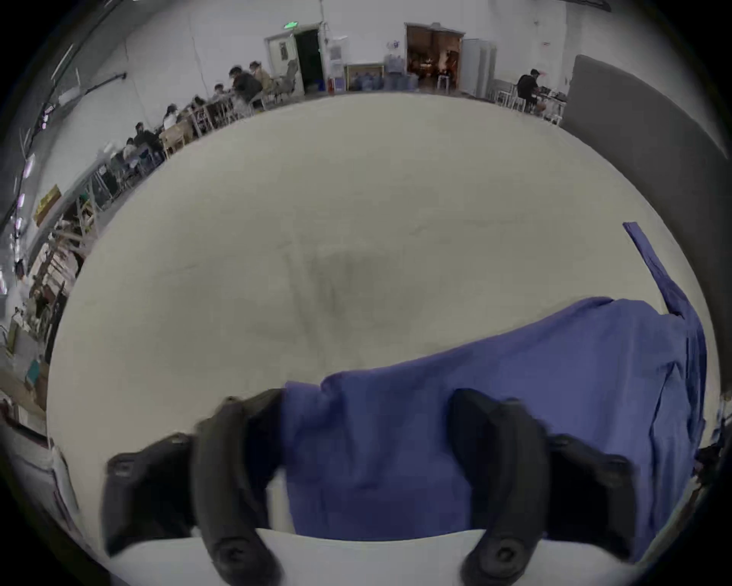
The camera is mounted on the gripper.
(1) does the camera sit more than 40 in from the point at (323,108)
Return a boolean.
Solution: false
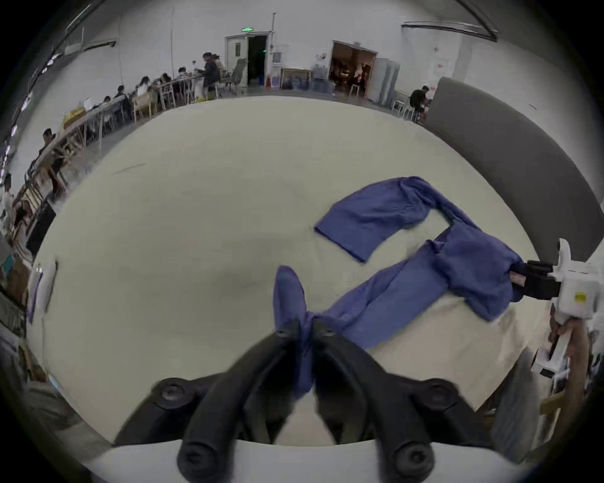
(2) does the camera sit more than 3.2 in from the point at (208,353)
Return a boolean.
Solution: true
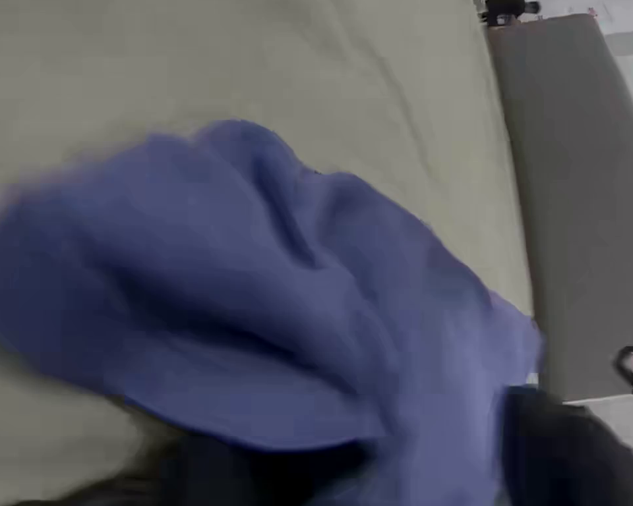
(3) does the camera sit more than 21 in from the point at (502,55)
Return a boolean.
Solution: true
